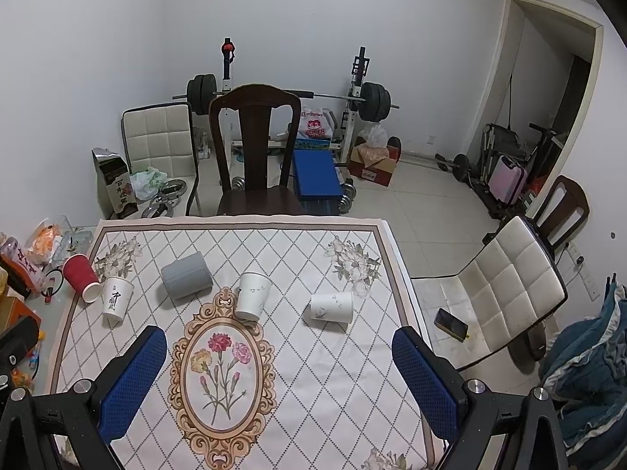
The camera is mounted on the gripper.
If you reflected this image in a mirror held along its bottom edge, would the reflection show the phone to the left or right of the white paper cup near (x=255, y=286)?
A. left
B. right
B.

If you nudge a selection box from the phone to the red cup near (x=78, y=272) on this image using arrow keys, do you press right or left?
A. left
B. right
A.

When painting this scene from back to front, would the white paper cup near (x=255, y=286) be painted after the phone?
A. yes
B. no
A.

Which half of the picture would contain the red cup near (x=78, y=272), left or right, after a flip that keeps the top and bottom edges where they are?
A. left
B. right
B.

